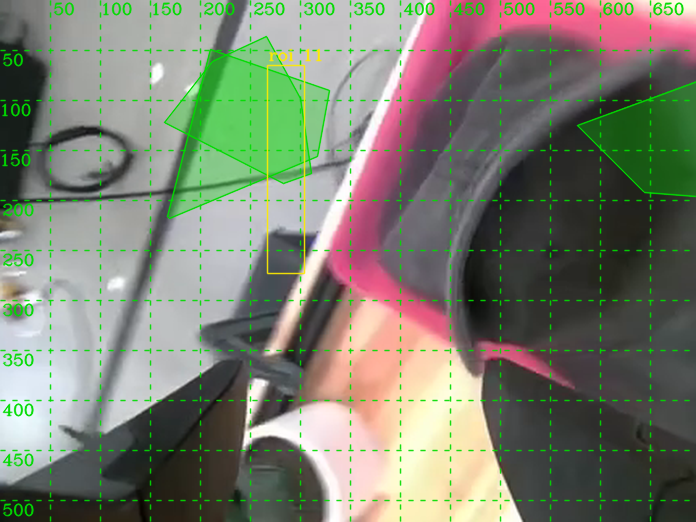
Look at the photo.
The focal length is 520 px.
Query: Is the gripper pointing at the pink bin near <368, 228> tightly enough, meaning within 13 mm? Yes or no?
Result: No.
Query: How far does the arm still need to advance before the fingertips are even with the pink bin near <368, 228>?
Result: Around 237 mm.
